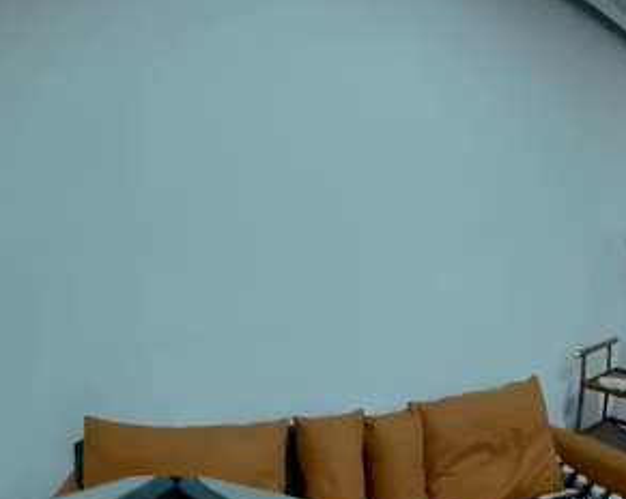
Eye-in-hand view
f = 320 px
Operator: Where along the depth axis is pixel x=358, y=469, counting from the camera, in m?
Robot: 0.730
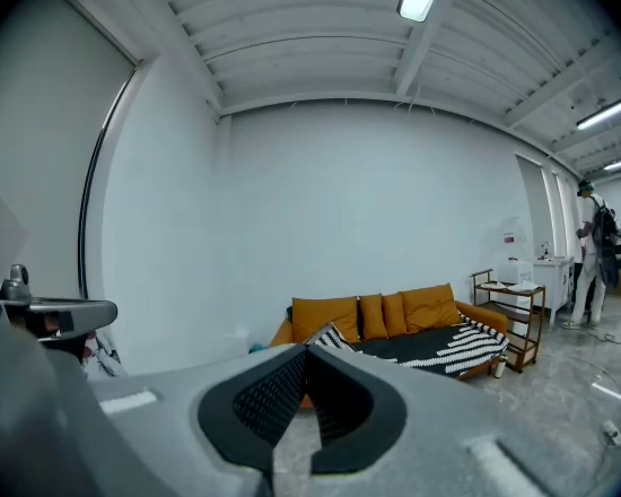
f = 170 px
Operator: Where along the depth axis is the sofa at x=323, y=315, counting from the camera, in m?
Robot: 1.234
